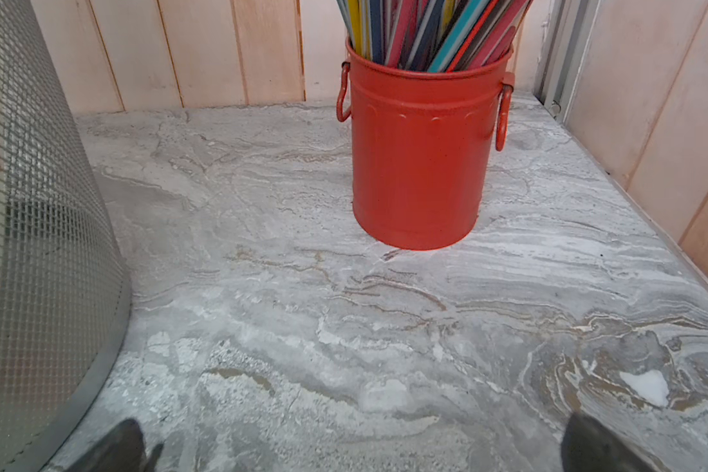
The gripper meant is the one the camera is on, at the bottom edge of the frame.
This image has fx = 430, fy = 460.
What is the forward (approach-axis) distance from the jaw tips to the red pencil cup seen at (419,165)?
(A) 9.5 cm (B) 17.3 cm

B

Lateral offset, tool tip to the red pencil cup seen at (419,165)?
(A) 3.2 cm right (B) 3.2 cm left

A

